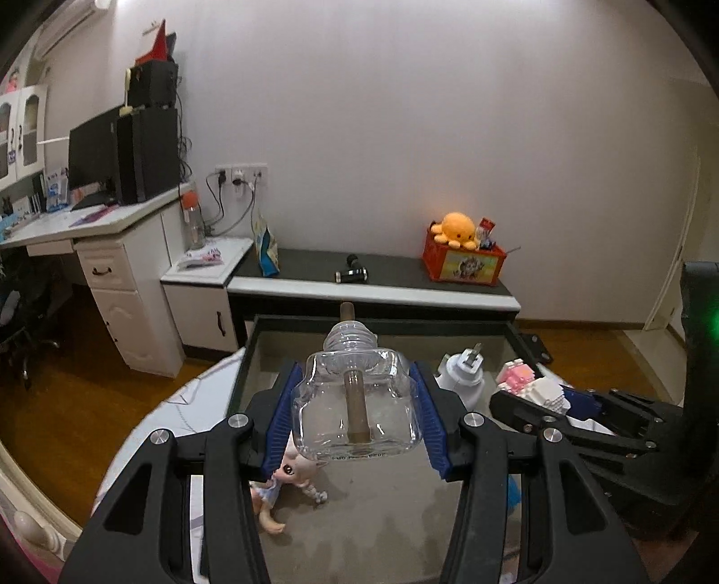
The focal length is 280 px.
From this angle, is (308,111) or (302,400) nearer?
(302,400)

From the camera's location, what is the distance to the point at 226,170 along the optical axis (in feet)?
3.39

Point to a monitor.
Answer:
(108,154)

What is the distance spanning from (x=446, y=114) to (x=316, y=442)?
4.067 feet

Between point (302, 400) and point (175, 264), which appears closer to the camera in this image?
point (302, 400)

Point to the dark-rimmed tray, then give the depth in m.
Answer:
(287, 319), 0.261 m

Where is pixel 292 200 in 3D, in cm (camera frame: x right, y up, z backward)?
(-26.1, 41.4, -113.1)

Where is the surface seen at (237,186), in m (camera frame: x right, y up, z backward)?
(-0.505, 0.481, -1.074)

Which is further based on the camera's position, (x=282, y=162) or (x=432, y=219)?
(x=432, y=219)

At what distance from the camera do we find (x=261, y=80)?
83.5cm

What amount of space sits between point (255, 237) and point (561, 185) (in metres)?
1.54

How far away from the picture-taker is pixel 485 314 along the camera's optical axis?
102.0cm

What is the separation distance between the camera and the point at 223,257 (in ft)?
3.41

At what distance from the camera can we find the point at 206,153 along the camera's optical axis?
98.9 cm

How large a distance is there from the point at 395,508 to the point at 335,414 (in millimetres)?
135

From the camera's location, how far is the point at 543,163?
1.02 metres

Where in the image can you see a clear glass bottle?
[354,400]

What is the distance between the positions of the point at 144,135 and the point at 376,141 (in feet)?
3.04

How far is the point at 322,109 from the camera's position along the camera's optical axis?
92.8 centimetres

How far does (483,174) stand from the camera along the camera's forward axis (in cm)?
107.4
